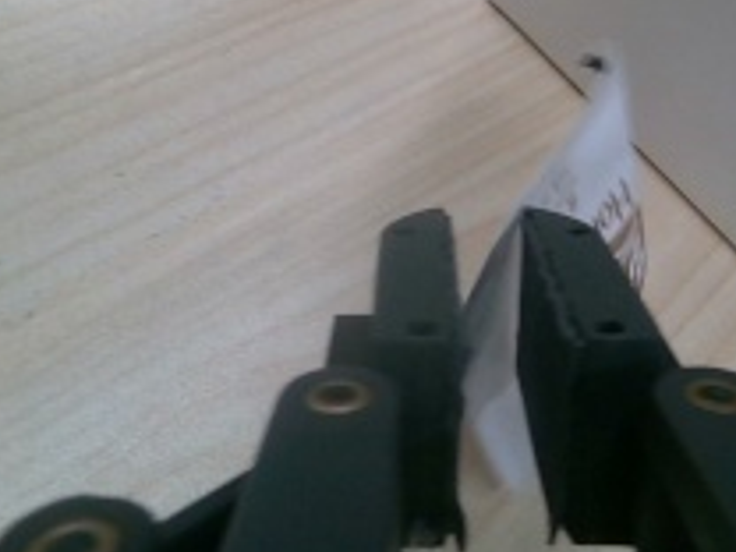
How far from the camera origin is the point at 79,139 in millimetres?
143

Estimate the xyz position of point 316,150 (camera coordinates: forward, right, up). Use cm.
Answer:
(15.2, -1.0, 2.5)

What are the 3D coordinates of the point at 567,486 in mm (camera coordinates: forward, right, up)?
(79, 20, -21)

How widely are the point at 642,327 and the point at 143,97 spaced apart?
109mm

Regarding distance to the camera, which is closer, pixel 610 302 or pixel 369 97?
pixel 610 302

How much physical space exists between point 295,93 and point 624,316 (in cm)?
9.8

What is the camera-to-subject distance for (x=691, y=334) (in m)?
0.150

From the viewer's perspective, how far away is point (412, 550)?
123 mm

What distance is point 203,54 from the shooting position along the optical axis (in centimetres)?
15.6

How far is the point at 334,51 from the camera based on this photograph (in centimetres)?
16.4

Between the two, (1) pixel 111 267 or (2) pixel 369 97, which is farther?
(2) pixel 369 97

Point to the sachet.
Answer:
(596,164)

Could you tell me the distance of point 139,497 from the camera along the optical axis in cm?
11.9

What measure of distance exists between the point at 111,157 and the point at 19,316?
3.3cm

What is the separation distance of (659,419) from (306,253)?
0.084 meters

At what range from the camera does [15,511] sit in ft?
0.378

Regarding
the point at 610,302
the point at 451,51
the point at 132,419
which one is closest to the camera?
the point at 610,302

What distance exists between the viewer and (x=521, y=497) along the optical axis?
0.126 m
